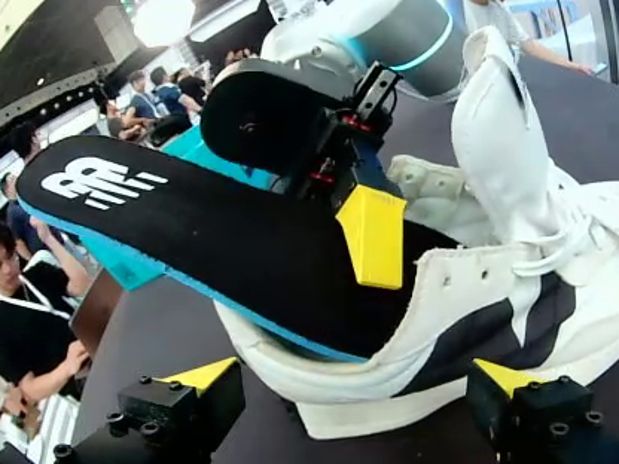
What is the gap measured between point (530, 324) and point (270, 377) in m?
0.124

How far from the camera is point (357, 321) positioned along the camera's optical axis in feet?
0.374

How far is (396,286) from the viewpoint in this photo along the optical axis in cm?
12.4

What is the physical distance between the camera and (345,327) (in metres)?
0.110

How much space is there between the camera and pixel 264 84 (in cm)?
16.8

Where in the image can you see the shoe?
(552, 240)

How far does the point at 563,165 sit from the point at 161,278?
0.574 m

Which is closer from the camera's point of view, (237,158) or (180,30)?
(237,158)

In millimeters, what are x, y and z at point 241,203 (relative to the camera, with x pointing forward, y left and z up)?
(128, 28, 12)

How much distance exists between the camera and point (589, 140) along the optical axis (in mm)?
245

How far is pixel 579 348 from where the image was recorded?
111 mm

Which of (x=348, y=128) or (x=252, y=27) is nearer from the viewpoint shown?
(x=348, y=128)

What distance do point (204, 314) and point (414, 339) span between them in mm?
290

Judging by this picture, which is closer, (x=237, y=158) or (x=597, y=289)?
(x=597, y=289)

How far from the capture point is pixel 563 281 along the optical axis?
4.33 inches

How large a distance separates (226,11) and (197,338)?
6118mm

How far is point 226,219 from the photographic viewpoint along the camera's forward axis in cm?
11.9

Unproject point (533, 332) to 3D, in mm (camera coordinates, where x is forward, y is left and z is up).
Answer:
(113, -102, -46)
